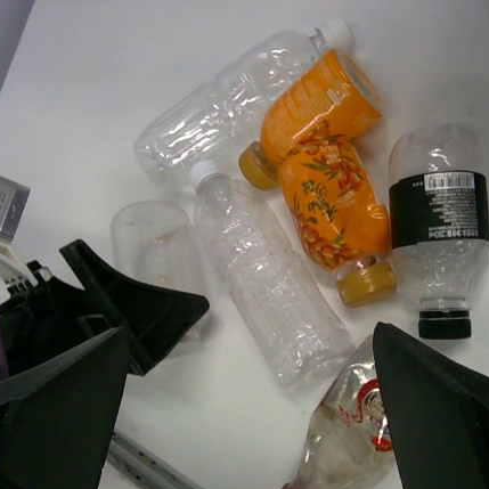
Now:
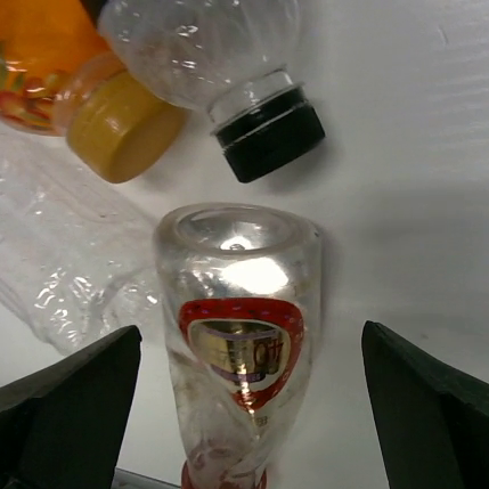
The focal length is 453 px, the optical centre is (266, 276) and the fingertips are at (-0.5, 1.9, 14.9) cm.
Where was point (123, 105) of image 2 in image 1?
[377, 278]
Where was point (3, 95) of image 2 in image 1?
[328, 246]
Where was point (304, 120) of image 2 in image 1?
[465, 325]
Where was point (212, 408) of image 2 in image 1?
[334, 451]
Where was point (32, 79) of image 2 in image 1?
[347, 248]
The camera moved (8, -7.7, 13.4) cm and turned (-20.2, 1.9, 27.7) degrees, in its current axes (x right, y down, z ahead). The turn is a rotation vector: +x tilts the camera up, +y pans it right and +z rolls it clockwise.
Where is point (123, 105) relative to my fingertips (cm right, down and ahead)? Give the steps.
Match in image 1: (377, 278)
Lens distortion: small
Without the rotation = (377, 278) rotated by (20.2, -1.9, -27.7) degrees = (317, 64)
Shift in x = 317 − 123 = 194 px
Pixels from centre = 317 − 266 = 51 px
Depth = (focal length × move right − pixels from centre × move ahead) ÷ shift = (453 × 8 − 51 × 13.4) ÷ 194 = (3624 − 683.4) ÷ 194 = 2940.6 ÷ 194 = 15.2 cm
Right of the camera = (x − centre x) × depth ÷ focal length = (123 − 266) × 15.2 ÷ 453 = -4.8 cm
Down from the camera = (y − centre y) × depth ÷ focal length = (105 − 276) × 15.2 ÷ 453 = -5.7 cm
Offset = (right, down, depth) − fingertips = (-4.8, -5.7, 15.2) − (-0.5, 1.9, 14.9) = (-4.3, -7.6, 0.3) cm
Between the fingers? no
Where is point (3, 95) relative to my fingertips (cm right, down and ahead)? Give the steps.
Match in image 1: (328, 246)
Lens distortion: small
Without the rotation = (328, 246) rotated by (20.2, -1.9, -27.7) degrees = (255, 56)
Shift in x = 255 − 3 = 252 px
Pixels from centre = 255 − 266 = -11 px
Depth = (focal length × move right − pixels from centre × move ahead) ÷ shift = (453 × 8 − (-11) × 13.4) ÷ 252 = (3624 − (-147.4)) ÷ 252 = 3771.4 ÷ 252 = 15.0 cm
Right of the camera = (x − centre x) × depth ÷ focal length = (3 − 266) × 15.0 ÷ 453 = -8.7 cm
Down from the camera = (y − centre y) × depth ÷ focal length = (95 − 276) × 15.0 ÷ 453 = -6.0 cm
Offset = (right, down, depth) − fingertips = (-8.7, -6.0, 15.0) − (-0.5, 1.9, 14.9) = (-8.2, -7.9, 0.1) cm
Between the fingers? no
